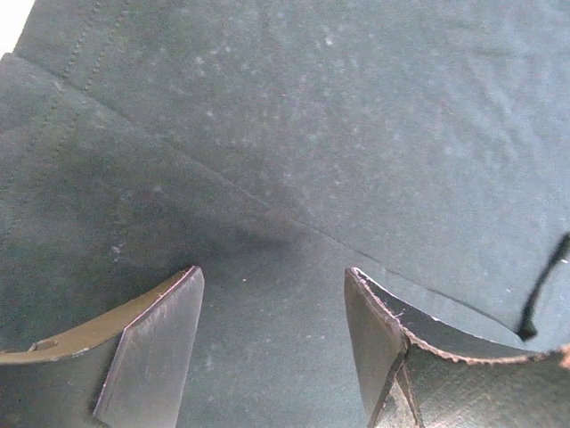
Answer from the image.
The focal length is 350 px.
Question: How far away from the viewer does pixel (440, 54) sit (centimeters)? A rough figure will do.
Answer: The z-distance from the camera to pixel (440, 54) is 18 cm.

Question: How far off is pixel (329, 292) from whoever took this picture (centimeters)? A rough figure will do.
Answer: From the viewpoint of this photo, pixel (329, 292) is 19 cm away.

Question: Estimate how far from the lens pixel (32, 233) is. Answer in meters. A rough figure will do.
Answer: The distance from the camera to pixel (32, 233) is 0.12 m.

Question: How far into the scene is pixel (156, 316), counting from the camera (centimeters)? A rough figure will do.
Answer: In camera coordinates, pixel (156, 316) has a depth of 10 cm.

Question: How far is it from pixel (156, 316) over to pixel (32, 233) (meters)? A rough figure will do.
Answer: The segment joining pixel (156, 316) and pixel (32, 233) has a length of 0.06 m.

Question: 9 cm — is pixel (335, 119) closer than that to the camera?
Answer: No

